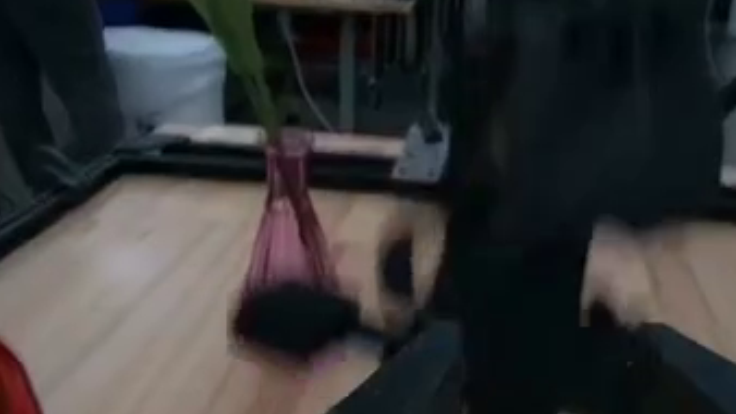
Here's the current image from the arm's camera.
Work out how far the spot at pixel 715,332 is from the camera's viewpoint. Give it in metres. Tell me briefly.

Relative to the camera, the spot at pixel 715,332 sits at a depth of 0.503 metres.

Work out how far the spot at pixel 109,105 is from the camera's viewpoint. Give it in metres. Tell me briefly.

Relative to the camera, the spot at pixel 109,105 sits at a depth of 2.287 metres.

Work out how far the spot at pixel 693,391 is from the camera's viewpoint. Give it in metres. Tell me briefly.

Relative to the camera, the spot at pixel 693,391 sits at a depth of 0.076 metres.

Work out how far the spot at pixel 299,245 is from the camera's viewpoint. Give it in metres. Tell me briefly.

Relative to the camera, the spot at pixel 299,245 sits at a depth of 0.468 metres.

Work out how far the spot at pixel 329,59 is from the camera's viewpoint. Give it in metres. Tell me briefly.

Relative to the camera, the spot at pixel 329,59 sits at a depth of 3.356 metres.

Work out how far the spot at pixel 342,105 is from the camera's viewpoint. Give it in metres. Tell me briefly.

Relative to the camera, the spot at pixel 342,105 sits at a depth of 3.257 metres.

